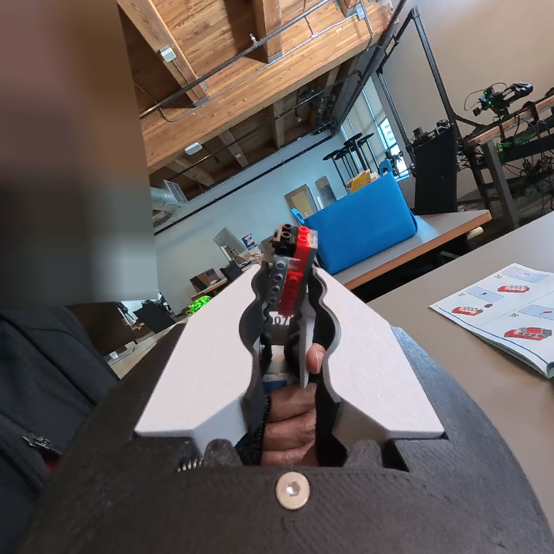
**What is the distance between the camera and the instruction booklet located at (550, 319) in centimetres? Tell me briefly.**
The instruction booklet located at (550, 319) sits about 24.7 cm away.

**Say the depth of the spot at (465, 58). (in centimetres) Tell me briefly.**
319.1 cm.

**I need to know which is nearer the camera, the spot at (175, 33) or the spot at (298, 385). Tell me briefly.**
The spot at (298, 385), by the look of it.

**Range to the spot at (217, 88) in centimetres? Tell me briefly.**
The spot at (217, 88) sits about 436.8 cm away.

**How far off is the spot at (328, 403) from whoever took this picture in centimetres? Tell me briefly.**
Looks like 6.9 cm.

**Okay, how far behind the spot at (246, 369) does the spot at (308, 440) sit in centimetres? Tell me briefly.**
Just about 12.5 cm.

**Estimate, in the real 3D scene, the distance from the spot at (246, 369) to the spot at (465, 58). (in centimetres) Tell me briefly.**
It comes to 446.1 cm.

